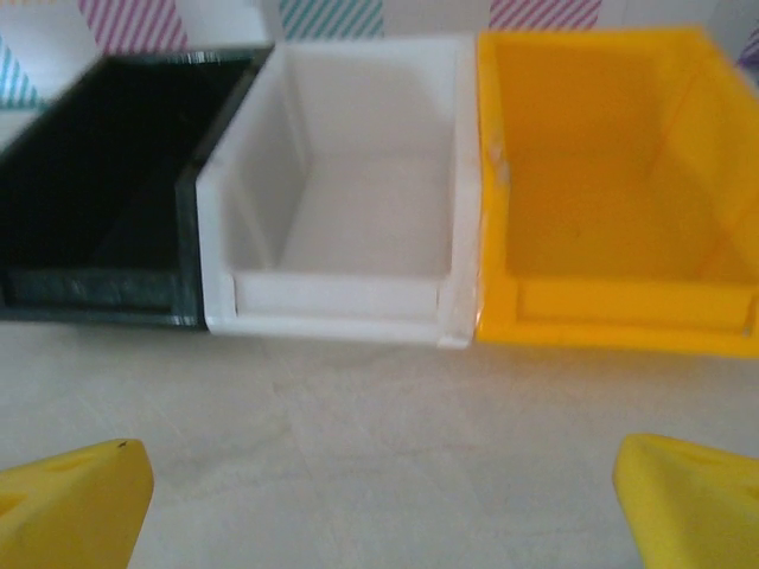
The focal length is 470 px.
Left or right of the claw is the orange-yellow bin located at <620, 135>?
Right
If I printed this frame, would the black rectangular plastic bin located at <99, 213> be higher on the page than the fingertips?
Yes
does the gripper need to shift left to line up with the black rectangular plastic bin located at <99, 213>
Yes
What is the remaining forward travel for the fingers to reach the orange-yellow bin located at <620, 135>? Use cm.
24.0cm
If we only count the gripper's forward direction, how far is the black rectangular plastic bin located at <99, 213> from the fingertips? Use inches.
8.4in
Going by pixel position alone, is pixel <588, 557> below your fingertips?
Yes
